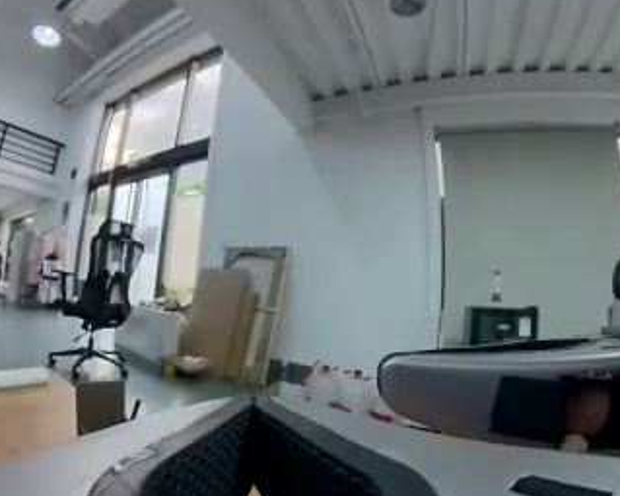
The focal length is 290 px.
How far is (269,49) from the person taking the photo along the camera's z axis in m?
1.920

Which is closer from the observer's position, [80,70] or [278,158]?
[278,158]

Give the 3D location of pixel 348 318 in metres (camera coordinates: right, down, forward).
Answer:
(0.326, 0.568, 2.401)

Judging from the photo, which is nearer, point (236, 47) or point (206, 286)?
point (236, 47)

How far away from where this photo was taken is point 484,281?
7.393 ft

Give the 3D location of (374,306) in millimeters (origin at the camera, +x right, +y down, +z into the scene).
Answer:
(518, 461, 2358)

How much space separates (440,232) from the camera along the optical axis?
2304 millimetres

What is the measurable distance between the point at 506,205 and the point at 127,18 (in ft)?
19.353

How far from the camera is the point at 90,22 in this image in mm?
3410

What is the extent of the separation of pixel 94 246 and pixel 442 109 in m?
3.055

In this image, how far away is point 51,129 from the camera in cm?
436.5

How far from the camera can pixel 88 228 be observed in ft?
14.205

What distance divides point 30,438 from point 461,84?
3.166 meters

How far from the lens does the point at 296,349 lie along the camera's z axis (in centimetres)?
246.4

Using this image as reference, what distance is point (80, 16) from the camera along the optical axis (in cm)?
322.0

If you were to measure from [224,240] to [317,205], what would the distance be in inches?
41.10

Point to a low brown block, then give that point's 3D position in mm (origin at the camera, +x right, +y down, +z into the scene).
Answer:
(100, 403), at (-312, 245, 344)

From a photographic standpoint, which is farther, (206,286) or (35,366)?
(206,286)
